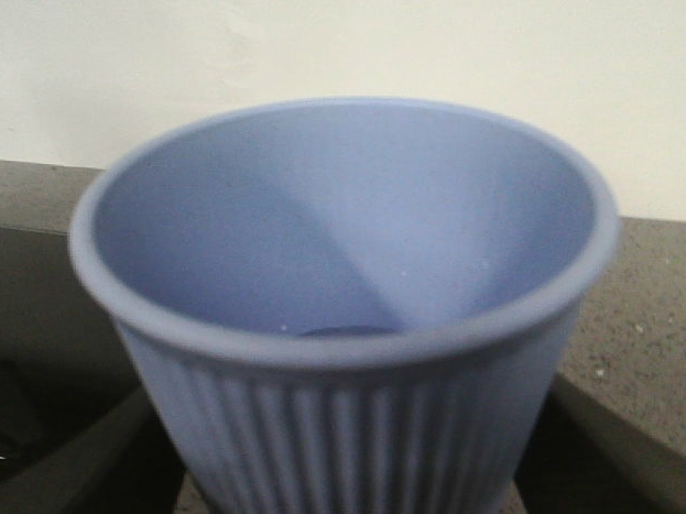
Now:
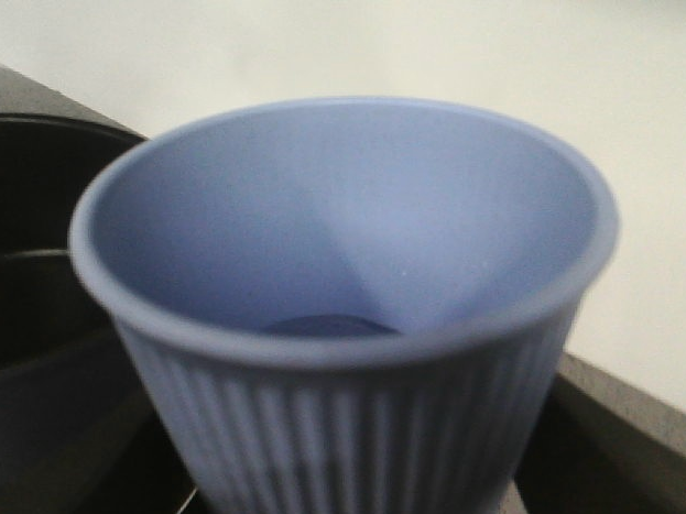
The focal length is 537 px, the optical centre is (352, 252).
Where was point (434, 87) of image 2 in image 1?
out of view
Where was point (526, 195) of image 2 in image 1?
moved
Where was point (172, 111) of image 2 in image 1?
out of view
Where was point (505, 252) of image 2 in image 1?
moved
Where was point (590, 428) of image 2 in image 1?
on the gripper
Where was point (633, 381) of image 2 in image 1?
hidden
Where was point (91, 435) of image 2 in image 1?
on the gripper
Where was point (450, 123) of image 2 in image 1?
moved
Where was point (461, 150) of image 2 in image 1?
moved
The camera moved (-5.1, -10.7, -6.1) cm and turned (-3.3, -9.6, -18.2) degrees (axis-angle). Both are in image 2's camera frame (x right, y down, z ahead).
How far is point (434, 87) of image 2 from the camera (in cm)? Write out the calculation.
In image 1: out of view, so can't triangulate
Depth by eye ≈ 39.4 cm
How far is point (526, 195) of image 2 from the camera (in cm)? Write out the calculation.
In image 1: it moved, so can't triangulate
Depth by eye ≈ 10.2 cm
